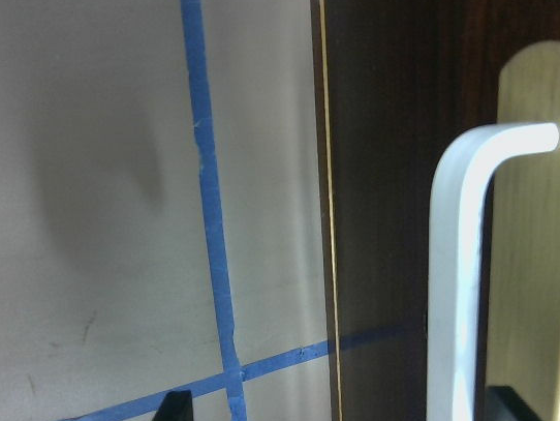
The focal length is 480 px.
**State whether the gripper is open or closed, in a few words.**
The gripper is open.

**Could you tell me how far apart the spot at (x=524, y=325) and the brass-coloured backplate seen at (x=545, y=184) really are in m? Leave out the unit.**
0.045

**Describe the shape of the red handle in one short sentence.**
The handle is white, not red, and it is a long bar that curves over at its end.

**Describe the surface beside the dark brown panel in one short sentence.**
It is a plain, scuffed grey surface marked with crossing blue lines that look like tape.

